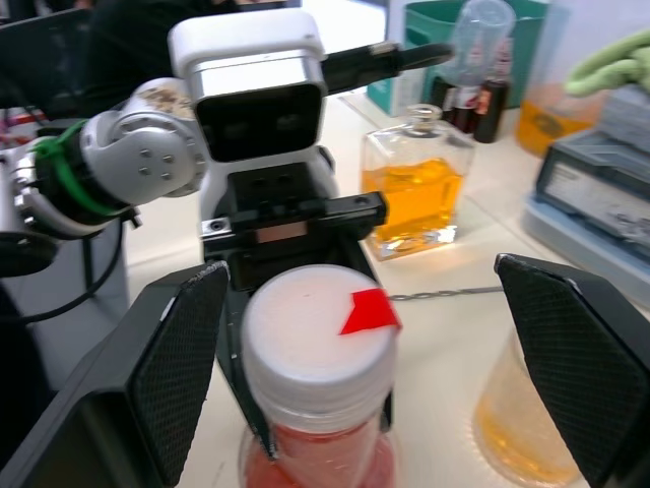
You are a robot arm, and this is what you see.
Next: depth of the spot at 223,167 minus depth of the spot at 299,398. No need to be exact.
Looks like 3 inches.

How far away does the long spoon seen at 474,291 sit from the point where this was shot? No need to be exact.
14 inches from the camera.

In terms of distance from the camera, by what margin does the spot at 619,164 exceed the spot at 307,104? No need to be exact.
Roughly 9 inches.

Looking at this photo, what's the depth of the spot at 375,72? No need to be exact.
It's 7 inches away.

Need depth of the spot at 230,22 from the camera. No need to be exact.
It's roughly 4 inches from the lens.

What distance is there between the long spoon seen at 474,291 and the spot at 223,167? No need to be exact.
Approximately 11 inches.

